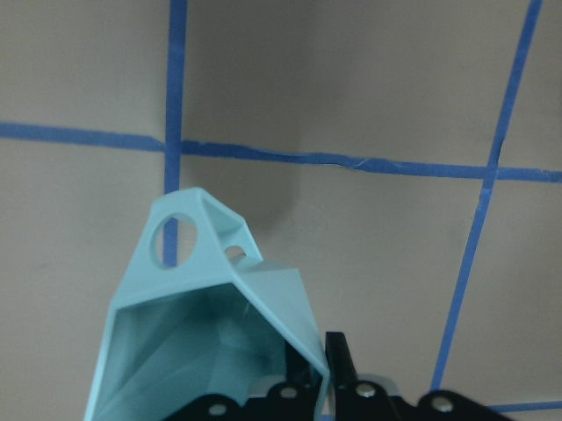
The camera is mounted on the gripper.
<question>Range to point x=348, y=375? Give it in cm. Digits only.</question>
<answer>12.4</answer>
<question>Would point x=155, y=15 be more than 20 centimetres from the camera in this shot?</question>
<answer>Yes.</answer>
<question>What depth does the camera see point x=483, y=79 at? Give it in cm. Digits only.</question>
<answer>29.6</answer>
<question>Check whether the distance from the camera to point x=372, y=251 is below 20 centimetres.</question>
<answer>No.</answer>
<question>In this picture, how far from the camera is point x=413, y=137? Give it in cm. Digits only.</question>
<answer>30.0</answer>
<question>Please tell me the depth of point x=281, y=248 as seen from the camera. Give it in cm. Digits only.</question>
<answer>31.1</answer>
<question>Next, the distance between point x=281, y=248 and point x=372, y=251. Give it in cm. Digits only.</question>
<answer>7.4</answer>
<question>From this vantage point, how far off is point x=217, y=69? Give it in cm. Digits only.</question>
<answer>26.2</answer>
